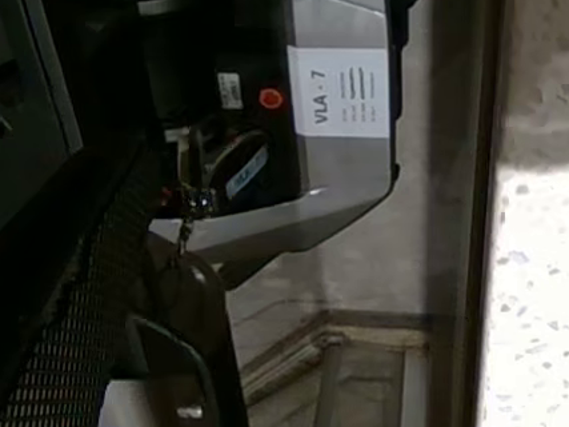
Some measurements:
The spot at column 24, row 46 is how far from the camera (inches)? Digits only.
10.6

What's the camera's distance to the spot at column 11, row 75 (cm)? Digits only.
27.8

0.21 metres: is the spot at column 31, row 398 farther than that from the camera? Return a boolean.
false

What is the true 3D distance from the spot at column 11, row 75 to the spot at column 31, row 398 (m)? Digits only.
0.207

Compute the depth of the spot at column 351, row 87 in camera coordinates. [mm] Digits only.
869

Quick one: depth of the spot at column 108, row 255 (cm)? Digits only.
11.1

